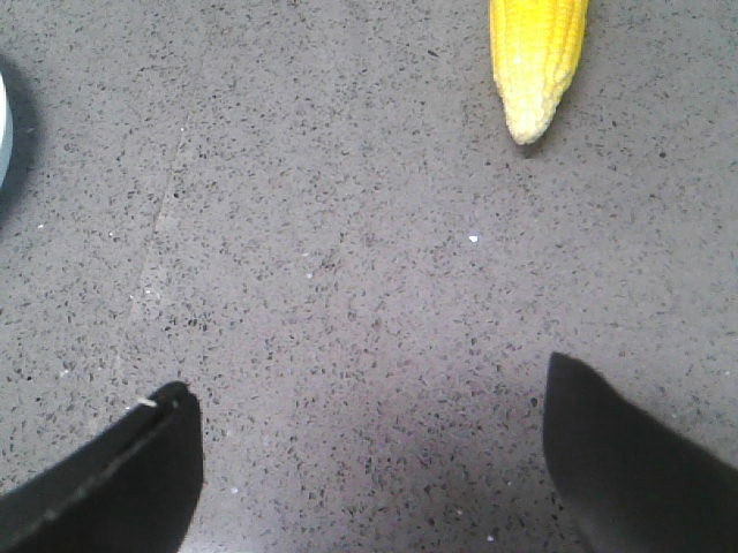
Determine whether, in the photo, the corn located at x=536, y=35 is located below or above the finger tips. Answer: above
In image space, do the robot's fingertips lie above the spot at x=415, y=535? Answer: yes
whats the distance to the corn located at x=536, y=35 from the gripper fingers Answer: 0.214 metres
